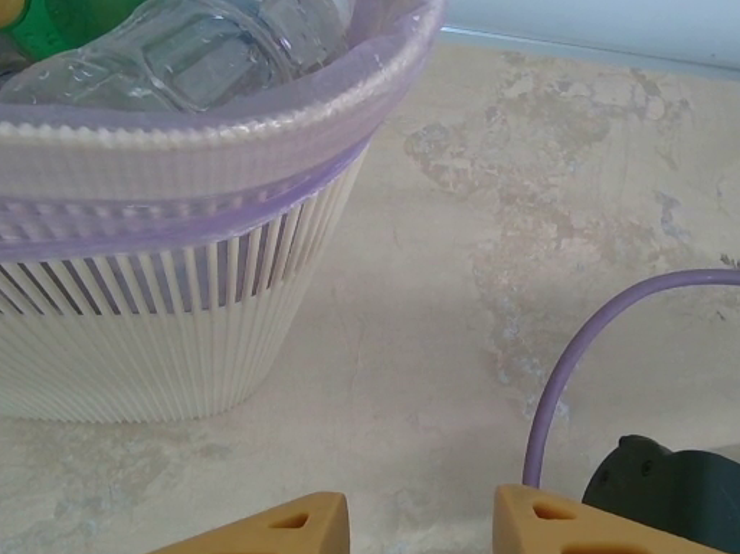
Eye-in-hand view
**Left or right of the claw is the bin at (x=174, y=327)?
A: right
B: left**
B: left

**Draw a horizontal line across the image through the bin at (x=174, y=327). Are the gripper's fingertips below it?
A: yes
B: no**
A: yes

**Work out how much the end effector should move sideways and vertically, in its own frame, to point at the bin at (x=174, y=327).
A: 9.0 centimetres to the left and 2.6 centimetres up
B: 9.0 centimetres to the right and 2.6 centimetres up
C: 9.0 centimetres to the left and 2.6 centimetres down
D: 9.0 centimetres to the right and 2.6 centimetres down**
C: 9.0 centimetres to the left and 2.6 centimetres down

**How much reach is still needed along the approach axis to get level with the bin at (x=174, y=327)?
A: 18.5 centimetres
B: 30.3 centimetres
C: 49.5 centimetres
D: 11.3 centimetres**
D: 11.3 centimetres

